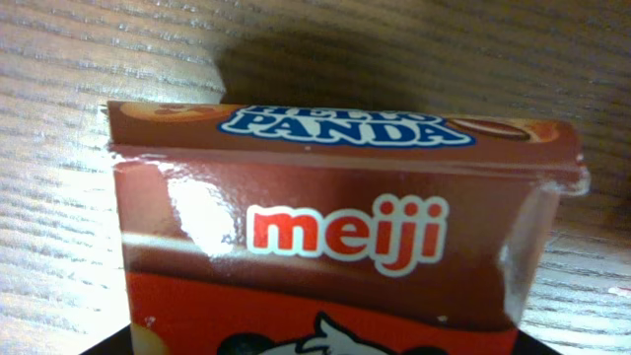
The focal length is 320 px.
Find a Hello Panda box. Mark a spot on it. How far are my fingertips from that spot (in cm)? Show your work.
Where the fingertips would meet: pixel (311, 293), depth ≈ 9.5 cm
Hello Panda box: pixel (333, 228), depth ≈ 4.9 cm
Ahead = object depth - fingertip depth = 4.9 - 9.5 = -4.6 cm
Right of the fingertips ≈ 0.3 cm
Down from the fingertips ≈ -2.7 cm
Distance = sqrt(ahead^2 + right^2 + down^2) = sqrt((-4.6)^2 + 0.3^2 + (-2.7)^2) = 5.3 cm
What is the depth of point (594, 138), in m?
0.089
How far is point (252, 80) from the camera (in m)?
0.080
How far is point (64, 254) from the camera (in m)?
0.092
